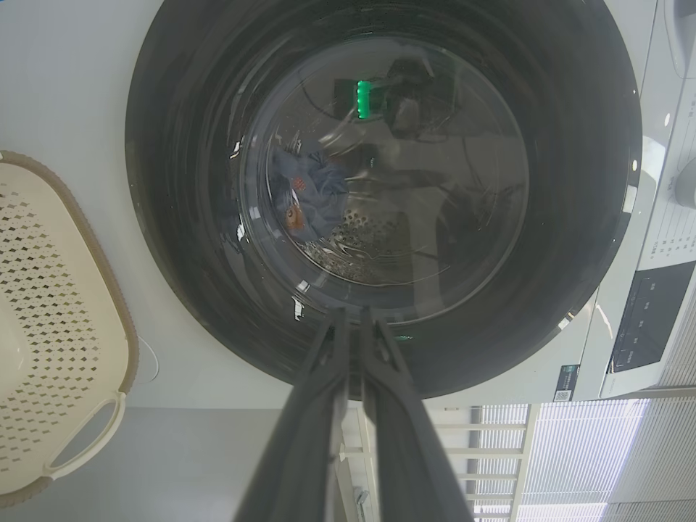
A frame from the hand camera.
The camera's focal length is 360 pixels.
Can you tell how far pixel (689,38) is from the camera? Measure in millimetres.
I'd say 316 millimetres.
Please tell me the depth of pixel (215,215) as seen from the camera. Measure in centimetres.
Depth: 40.4 centimetres.
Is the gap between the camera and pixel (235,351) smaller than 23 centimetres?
No
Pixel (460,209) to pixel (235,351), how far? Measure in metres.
Roughly 0.317 metres in a straight line.
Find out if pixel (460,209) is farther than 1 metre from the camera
No
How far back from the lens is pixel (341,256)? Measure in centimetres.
It's roughly 45.2 centimetres from the lens.
